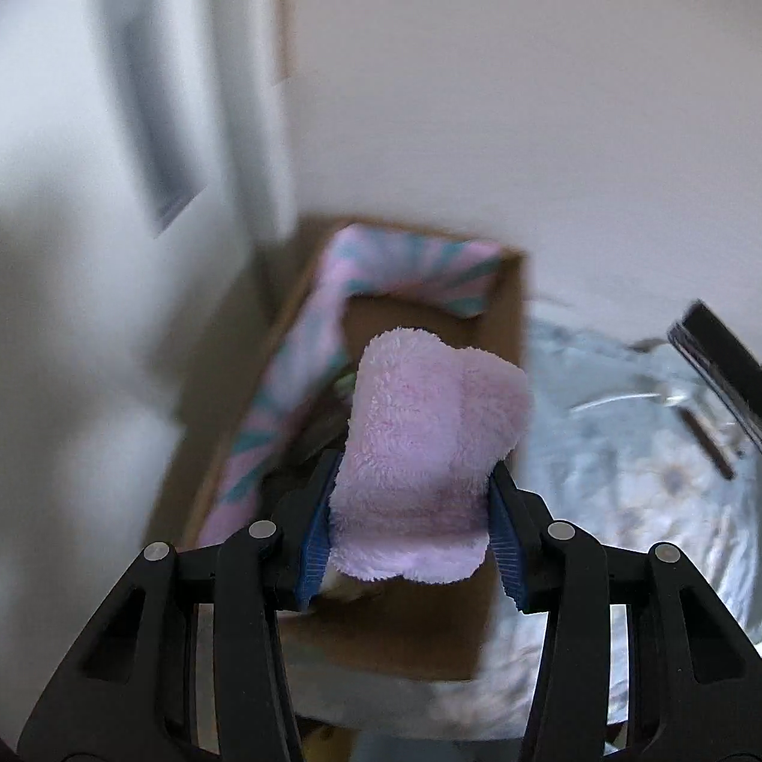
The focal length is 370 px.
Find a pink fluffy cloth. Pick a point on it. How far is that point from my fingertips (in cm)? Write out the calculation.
Where the fingertips would meet: at (410, 486), depth ≈ 13.1 cm
Pink fluffy cloth: at (437, 413), depth ≈ 10.7 cm
Forward = object depth - fingertip depth = 10.7 - 13.1 = -2.4 cm
Right of the fingertips ≈ 0.8 cm
Down from the fingertips ≈ -2.8 cm
Straight-line distance = sqrt(forward^2 + right^2 + down^2) = sqrt((-2.4)^2 + 0.8^2 + (-2.8)^2) = 3.8 cm
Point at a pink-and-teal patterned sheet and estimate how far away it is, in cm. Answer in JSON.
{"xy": [447, 275], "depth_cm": 34.4}
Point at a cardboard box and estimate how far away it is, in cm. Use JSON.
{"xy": [411, 624], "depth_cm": 23.3}
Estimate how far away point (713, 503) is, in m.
0.31
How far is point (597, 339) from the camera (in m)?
0.38
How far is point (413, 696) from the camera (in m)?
0.21
